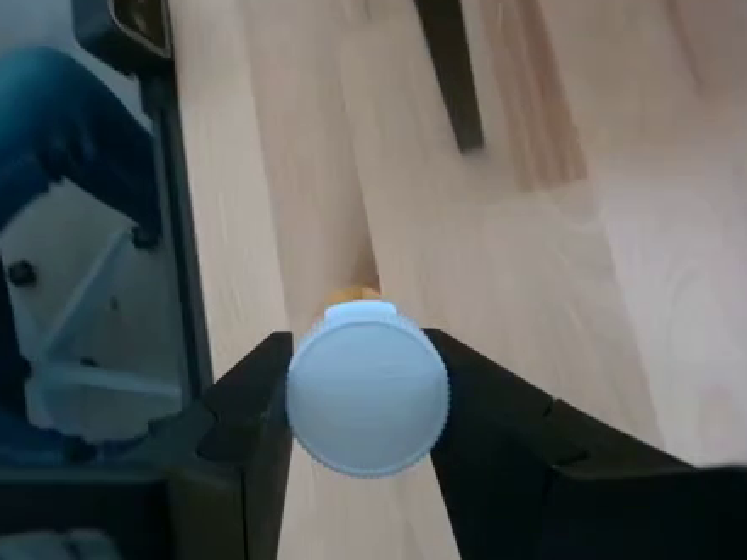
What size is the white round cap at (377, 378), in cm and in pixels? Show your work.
True span ≈ 2.5 cm
Edges: (317, 460), (417, 324)
Span in pixels = √((417 − 317)² + (460 − 324)²) = 169 px
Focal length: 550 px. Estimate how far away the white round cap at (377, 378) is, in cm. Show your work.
Depth = focal length × true span / span in pixels = 550 × 2.5 / 169 = 8.1 cm
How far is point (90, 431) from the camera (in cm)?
115.0
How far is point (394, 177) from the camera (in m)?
0.248
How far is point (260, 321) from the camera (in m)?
0.261
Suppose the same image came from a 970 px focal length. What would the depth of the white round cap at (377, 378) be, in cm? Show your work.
Depth = focal length × true span / span in pixels = 970 × 2.5 / 169 = 14.3 cm
